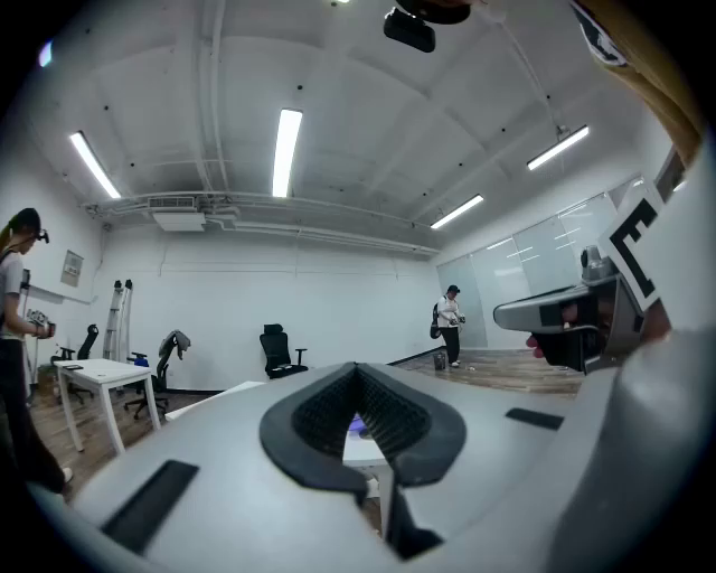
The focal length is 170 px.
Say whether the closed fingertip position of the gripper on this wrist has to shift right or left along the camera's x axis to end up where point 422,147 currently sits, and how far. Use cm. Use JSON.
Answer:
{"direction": "right", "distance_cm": 110.7}

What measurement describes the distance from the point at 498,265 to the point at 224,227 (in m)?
5.40

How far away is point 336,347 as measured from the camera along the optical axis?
10.005 ft

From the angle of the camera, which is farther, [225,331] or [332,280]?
[332,280]

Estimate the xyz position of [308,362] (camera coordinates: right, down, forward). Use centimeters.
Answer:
(-84.8, 139.2, 274.6)

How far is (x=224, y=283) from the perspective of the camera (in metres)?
2.40

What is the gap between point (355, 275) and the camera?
3.64 meters

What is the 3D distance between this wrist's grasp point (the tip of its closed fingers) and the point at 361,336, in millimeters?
3398

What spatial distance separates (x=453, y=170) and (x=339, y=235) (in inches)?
105.72

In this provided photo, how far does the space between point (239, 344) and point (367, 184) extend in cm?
359.2

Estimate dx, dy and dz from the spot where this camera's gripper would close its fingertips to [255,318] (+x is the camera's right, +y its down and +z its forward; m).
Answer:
(-1.677, 0.533, 2.413)

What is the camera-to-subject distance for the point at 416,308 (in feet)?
13.82

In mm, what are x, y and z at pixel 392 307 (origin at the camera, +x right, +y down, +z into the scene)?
(833, 565, 3860)

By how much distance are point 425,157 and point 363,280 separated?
2.75 meters

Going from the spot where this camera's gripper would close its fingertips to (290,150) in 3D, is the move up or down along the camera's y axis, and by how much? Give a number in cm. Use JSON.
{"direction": "up", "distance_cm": 140.3}

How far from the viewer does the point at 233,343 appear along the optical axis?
7.379 ft

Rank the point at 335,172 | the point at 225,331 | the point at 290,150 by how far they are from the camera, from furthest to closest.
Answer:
the point at 335,172, the point at 225,331, the point at 290,150

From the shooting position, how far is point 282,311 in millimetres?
2767

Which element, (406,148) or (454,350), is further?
(454,350)

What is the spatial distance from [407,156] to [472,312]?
3699 millimetres

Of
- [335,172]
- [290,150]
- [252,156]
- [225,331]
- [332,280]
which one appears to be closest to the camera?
[290,150]

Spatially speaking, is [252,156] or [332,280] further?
[332,280]

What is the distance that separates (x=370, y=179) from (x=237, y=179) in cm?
235.5

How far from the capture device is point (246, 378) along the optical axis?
2.20 m

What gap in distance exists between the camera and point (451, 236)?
4.19 metres

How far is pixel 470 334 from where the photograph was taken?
11.780ft

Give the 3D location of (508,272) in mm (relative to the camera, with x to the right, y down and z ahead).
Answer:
(3248, -226, 2883)
